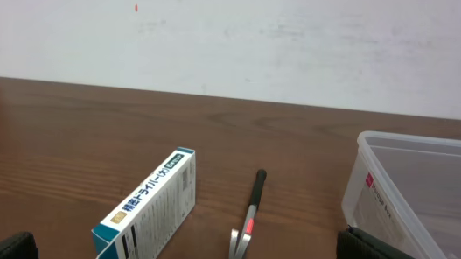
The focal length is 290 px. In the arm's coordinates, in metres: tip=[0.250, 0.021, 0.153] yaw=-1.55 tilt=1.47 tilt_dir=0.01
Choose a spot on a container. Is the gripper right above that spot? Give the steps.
Container: at (432, 165)
Going straight down, the gripper lands: below the image
Offset right in the image ≈ 0.260 m
Offset up in the image ≈ 0.181 m
Image right, in the arm's axes = (cos(yaw), sin(yaw)) = (cos(-1.55), sin(-1.55)) = (0.021, -1.000)
Image up, in the arm's axes = (-sin(yaw), cos(yaw)) = (1.000, 0.021)
Move = offset right × image right + offset up × image up = 0.260 × (0.021, -1.000) + 0.181 × (1.000, 0.021) = (0.186, -0.256) m
Target = tip + move = (0.250, 0.021) + (0.186, -0.256) = (0.436, -0.235) m
Length of the move = √(0.186² + (-0.256)²) = 0.316 m
Lined up (within 0.02 m)? 0.316 ≥ 0.02, so no
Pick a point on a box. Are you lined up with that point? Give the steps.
Box: at (133, 234)
Going straight down, the gripper lands: below the image
Offset right in the image ≈ -0.042 m
Offset up in the image ≈ 0.091 m
Image right, in the arm's axes = (cos(yaw), sin(yaw)) = (cos(-1.55), sin(-1.55)) = (0.021, -1.000)
Image up, in the arm's axes = (-sin(yaw), cos(yaw)) = (1.000, 0.021)
Move = offset right × image right + offset up × image up = -0.042 × (0.021, -1.000) + 0.091 × (1.000, 0.021) = (0.090, 0.044) m
Target = tip + move = (0.250, 0.021) + (0.090, 0.044) = (0.340, 0.065) m
Length of the move = √(0.090² + 0.044²) = 0.100 m
Lined up (within 0.02 m)? 0.100 ≥ 0.02, so no
